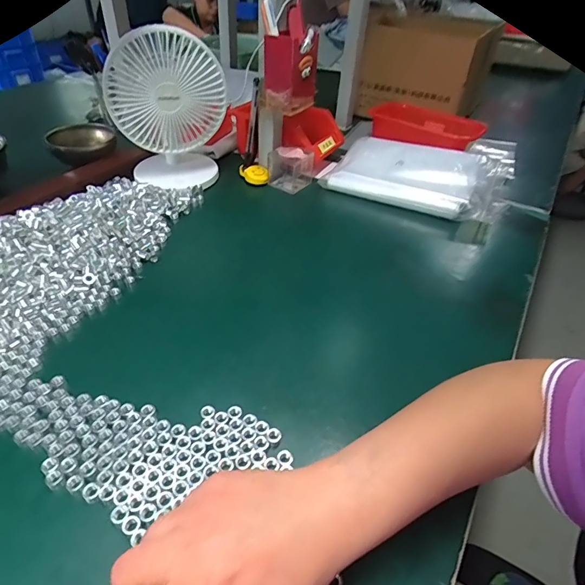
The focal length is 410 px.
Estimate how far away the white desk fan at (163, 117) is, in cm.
61.8
